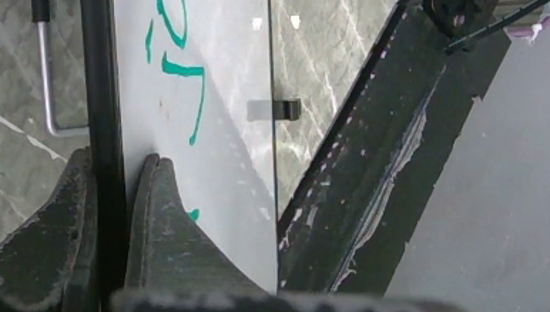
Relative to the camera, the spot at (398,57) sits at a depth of 50.9 cm.
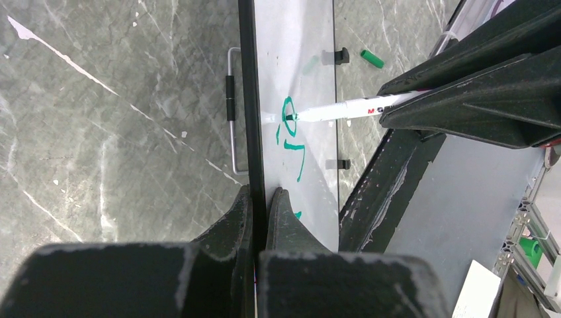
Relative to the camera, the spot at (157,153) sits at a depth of 30.9 cm.
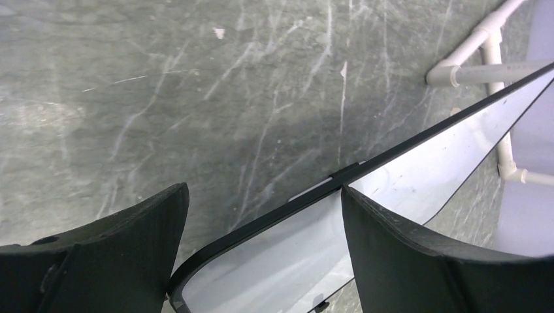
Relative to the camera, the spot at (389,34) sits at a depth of 41.8 cm.
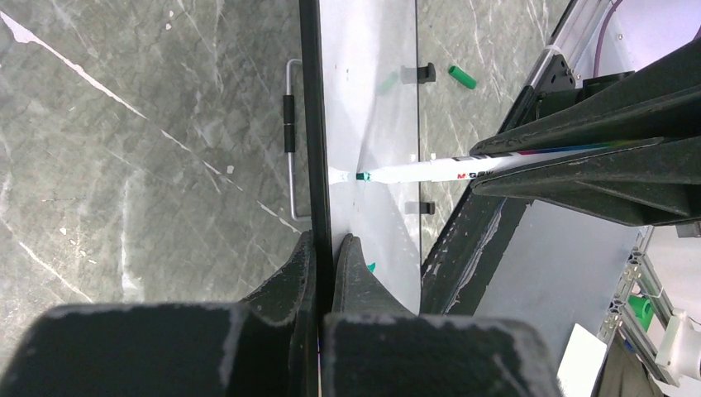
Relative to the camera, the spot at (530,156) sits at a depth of 14.6 cm.
